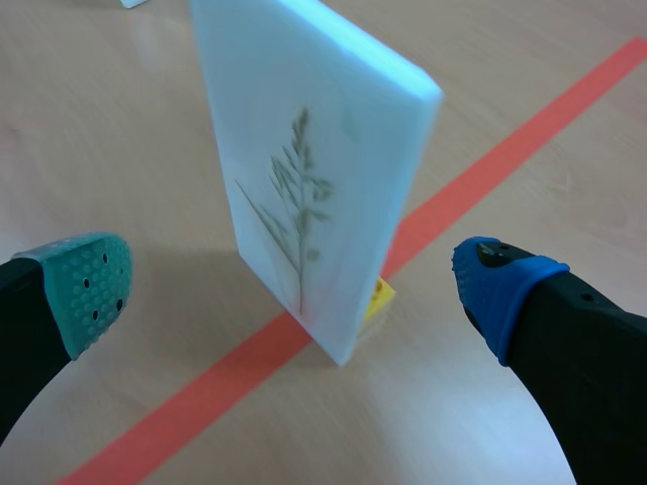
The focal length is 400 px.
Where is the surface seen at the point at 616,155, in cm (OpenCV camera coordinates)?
(19.0, -5.7, 25.9)

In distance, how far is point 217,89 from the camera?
0.111m

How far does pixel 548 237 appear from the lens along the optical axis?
22.3 cm

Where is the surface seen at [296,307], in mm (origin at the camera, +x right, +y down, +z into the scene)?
(-15, 30, 180)

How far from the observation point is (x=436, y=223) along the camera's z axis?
226 mm

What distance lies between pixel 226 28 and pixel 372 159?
0.154 feet

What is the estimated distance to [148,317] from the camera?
0.627 feet

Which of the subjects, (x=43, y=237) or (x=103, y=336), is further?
(x=43, y=237)

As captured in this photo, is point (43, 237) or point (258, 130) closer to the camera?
point (258, 130)

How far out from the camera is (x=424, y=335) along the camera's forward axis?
0.628ft

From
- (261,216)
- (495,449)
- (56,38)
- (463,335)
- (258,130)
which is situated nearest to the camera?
(258,130)

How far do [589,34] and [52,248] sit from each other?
0.411 m

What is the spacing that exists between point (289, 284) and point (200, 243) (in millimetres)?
73

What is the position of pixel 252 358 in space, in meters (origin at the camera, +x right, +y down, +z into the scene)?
(-0.036, 0.055, 0.183)

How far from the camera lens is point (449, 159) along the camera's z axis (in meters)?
0.252

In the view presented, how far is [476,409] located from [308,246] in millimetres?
114

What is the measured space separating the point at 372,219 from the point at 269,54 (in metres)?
0.042

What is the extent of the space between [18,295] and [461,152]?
24.0 cm

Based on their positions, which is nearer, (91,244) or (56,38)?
(91,244)

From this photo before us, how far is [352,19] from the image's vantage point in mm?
330

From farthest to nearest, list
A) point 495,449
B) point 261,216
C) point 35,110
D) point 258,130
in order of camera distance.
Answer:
point 35,110 > point 495,449 > point 261,216 > point 258,130

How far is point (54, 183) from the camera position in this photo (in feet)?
0.758

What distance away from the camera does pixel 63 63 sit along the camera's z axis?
28.9 centimetres
